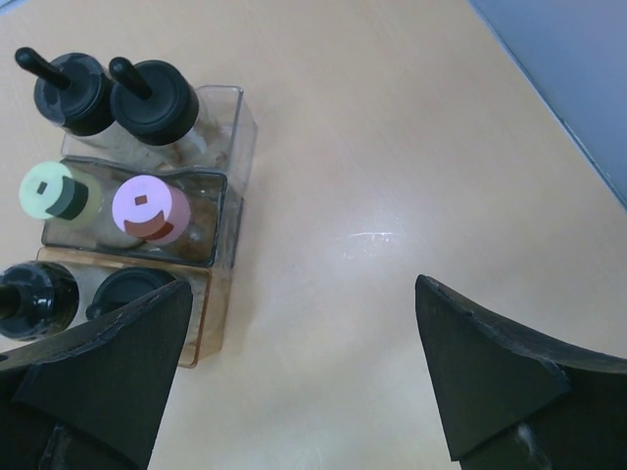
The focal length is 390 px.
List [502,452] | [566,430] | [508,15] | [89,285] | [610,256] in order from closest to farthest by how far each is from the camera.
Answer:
1. [566,430]
2. [502,452]
3. [89,285]
4. [610,256]
5. [508,15]

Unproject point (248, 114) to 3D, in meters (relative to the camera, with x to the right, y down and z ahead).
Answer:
(-0.063, -0.117, 0.365)

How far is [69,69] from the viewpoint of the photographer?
298 millimetres

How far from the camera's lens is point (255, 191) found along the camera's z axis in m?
0.39

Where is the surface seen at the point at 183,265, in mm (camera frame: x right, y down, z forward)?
(-108, 23, 317)

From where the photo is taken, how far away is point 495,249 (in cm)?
35.4

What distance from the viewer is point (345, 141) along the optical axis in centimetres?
38.6

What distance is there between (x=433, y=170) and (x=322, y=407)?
0.24 metres

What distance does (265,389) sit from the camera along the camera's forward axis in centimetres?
35.6

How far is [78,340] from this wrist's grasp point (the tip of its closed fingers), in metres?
0.08

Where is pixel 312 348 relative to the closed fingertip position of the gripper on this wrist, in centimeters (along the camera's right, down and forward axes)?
(0.2, 8.3, 20.8)

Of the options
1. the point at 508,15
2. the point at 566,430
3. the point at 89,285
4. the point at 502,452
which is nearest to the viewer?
the point at 566,430

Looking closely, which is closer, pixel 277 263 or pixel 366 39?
pixel 277 263

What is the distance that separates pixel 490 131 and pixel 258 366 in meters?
0.32

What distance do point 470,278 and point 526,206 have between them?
0.09 metres

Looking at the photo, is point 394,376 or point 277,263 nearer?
point 394,376

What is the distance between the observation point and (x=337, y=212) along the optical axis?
0.38 metres

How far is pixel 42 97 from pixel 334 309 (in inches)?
11.73

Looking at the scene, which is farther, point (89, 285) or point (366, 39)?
point (366, 39)

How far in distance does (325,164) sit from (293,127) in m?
0.05

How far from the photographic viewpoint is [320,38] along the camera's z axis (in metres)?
0.41

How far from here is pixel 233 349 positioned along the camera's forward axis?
36.5 centimetres

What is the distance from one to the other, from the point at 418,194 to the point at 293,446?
259mm

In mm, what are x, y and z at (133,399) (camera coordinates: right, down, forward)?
(-49, 44, 103)

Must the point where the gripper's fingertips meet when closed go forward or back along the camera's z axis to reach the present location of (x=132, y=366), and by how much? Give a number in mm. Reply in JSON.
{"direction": "back", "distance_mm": 46}

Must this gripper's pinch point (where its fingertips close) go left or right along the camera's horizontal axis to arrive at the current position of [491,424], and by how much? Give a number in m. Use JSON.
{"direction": "right", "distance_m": 0.044}

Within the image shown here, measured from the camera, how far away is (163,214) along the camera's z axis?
0.906 feet
